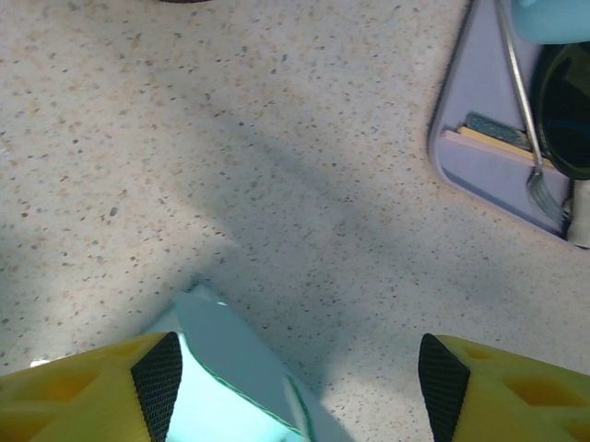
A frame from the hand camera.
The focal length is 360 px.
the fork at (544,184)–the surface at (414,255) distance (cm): 17.6
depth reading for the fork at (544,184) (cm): 36.6
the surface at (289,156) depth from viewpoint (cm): 24.4
